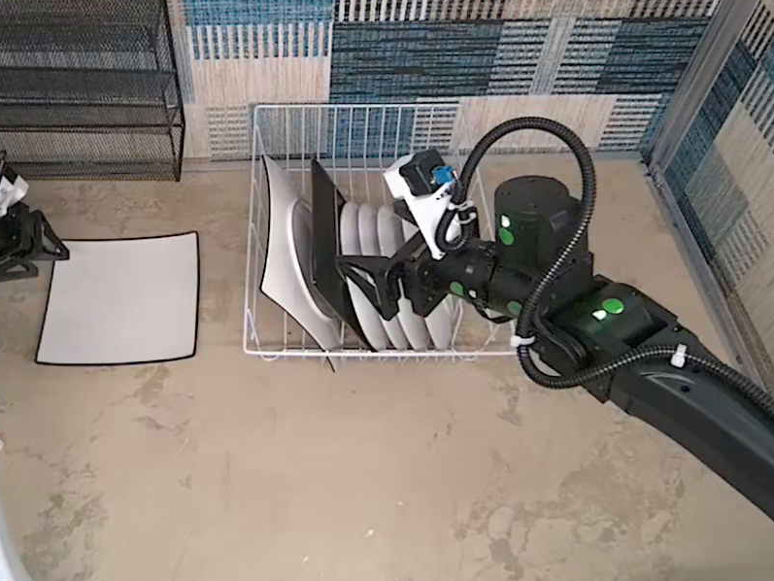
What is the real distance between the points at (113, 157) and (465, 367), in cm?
67.0
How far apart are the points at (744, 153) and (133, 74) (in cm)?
89.7
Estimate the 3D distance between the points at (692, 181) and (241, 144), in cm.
73.2
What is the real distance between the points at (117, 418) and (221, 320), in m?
0.20
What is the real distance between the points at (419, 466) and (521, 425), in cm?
14.8
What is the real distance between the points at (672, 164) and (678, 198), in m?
0.06
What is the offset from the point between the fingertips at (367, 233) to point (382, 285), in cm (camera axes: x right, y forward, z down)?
0.2, -9.3, 4.6
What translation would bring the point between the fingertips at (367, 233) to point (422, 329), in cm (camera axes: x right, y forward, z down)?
8.3, 13.6, 11.6
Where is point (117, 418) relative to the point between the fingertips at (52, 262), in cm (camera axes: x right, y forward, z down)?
9.2, -3.1, 20.0
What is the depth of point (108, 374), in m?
0.99
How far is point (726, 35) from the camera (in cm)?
106.4
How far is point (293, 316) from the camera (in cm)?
84.9
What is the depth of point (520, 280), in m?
0.61
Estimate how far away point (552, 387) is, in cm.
55.5
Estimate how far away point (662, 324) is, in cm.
54.7
